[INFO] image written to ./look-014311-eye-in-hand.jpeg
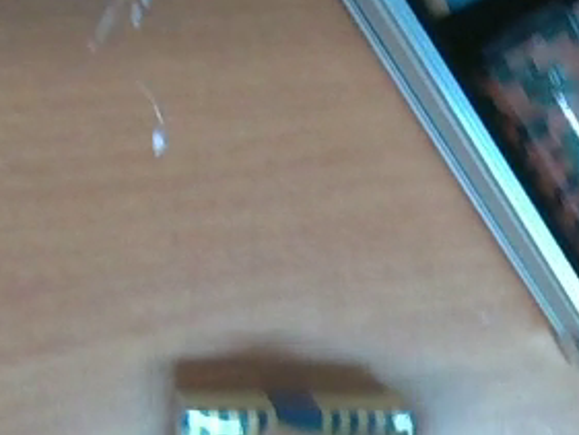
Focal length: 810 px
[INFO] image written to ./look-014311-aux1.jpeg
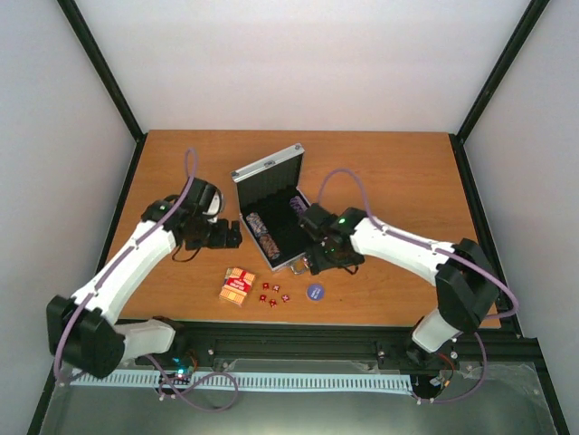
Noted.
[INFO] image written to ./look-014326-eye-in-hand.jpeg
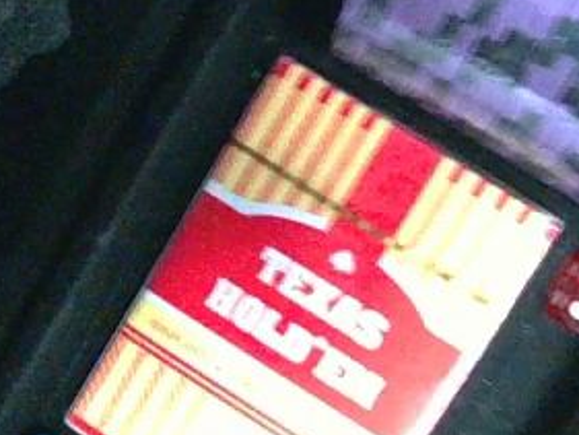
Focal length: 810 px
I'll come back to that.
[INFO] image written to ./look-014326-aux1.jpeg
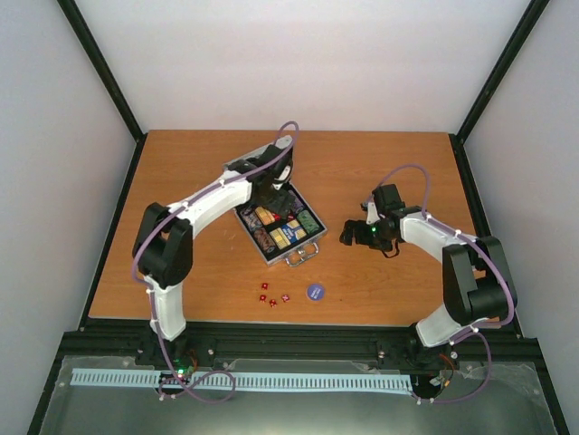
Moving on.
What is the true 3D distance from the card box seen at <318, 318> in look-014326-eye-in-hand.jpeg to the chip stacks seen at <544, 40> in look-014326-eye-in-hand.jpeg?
approx. 68 mm

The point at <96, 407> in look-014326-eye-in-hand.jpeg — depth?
approx. 171 mm

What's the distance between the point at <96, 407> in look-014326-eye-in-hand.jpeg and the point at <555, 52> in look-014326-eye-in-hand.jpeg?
approx. 116 mm

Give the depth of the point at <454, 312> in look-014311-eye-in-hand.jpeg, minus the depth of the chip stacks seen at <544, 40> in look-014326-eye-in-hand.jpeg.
104 mm

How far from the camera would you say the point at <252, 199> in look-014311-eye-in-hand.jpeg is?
approx. 229 mm

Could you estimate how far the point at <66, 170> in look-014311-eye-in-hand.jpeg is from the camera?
approx. 218 mm

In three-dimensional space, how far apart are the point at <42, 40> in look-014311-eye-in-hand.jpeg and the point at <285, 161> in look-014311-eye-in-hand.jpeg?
approx. 72 mm

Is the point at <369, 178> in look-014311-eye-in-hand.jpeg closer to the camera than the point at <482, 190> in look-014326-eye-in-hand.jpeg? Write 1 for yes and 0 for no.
0

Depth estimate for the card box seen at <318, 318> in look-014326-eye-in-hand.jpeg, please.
approx. 163 mm

